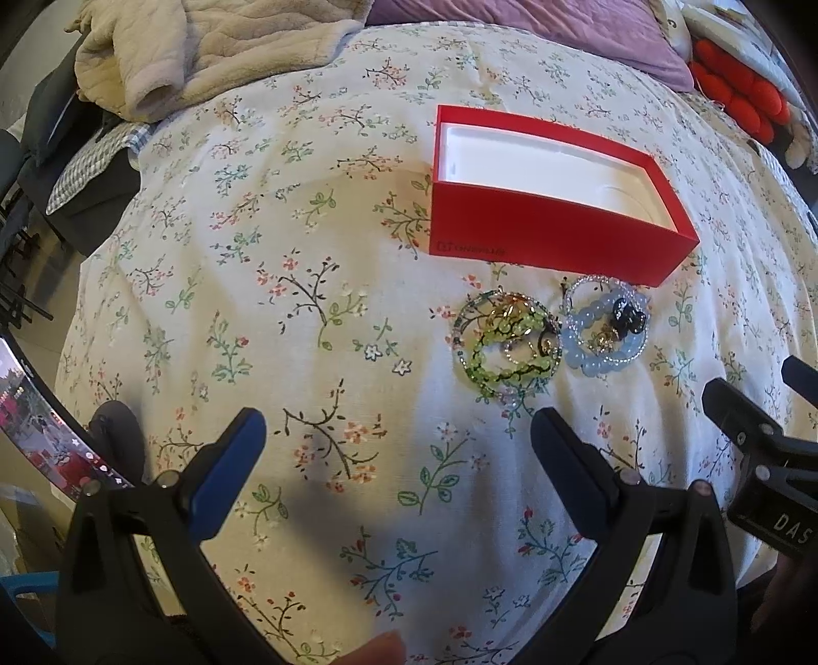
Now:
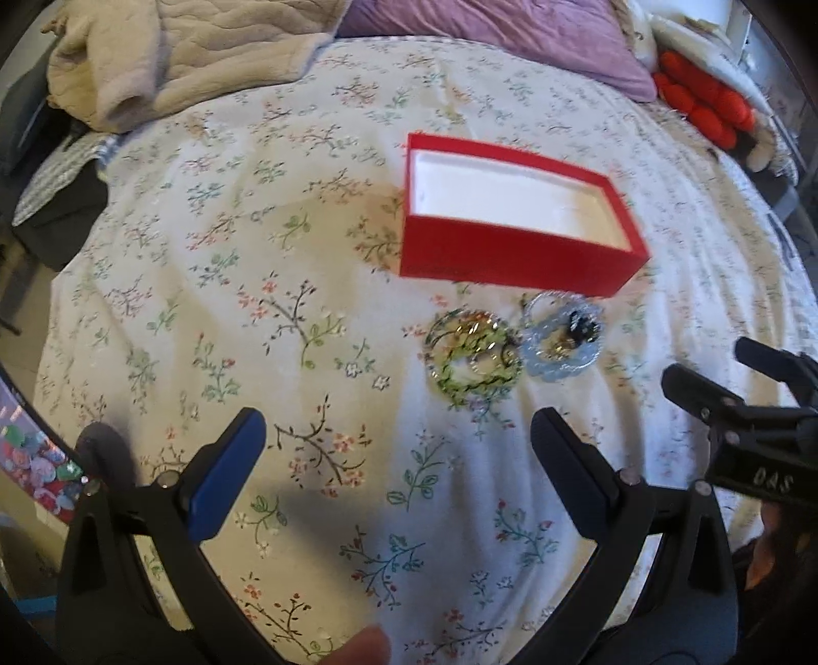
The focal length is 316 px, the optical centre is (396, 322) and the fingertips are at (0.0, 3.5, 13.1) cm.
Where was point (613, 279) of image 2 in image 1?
[659, 264]
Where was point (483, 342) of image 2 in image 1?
[518, 327]
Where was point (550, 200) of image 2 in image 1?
[590, 177]
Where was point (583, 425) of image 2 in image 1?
[625, 427]
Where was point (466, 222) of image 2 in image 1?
[499, 191]
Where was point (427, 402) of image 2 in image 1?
[452, 391]
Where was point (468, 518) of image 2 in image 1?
[489, 526]
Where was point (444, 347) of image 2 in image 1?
[475, 331]
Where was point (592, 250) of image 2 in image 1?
[637, 230]
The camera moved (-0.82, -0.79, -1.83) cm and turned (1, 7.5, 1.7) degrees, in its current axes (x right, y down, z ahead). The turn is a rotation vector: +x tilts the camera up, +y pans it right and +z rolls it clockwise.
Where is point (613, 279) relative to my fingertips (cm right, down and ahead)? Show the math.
Same point in image 1: (659, 264)
Lens distortion: too large to triangulate
Depth ~ 19.4 cm
Right of the camera ~ 16.3 cm
Down from the camera ~ -3.3 cm
Offset = (right, down, depth) - fingertips = (16.3, -3.3, 19.4) - (0.0, 3.5, 13.1) = (16.3, -6.8, 6.3) cm
Between the fingers? no
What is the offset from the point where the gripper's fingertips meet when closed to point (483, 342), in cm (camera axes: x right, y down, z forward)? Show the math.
Same point in image 1: (518, 327)
Lens distortion: small
Without the rotation = (518, 327) rotated by (-1, -7.5, -1.7) degrees = (473, 329)
Shift in y = 329 - 342 = -13 px
Pixels from centre = 329 - 322 = 7 px
Depth = (focal length * move down - pixels from centre * move ahead) / shift = (316 * (-0.79) - 7 * (-1.83)) / (-13) = (-249.64 - (-12.81)) / (-13) = -236.83 / (-13) = 18.2 cm
Right of the camera ~ 5.2 cm
Down from the camera ~ 1.2 cm
Offset = (right, down, depth) - fingertips = (5.2, 1.2, 18.2) - (0.0, 3.5, 13.1) = (5.2, -2.3, 5.1) cm
Between the fingers? no
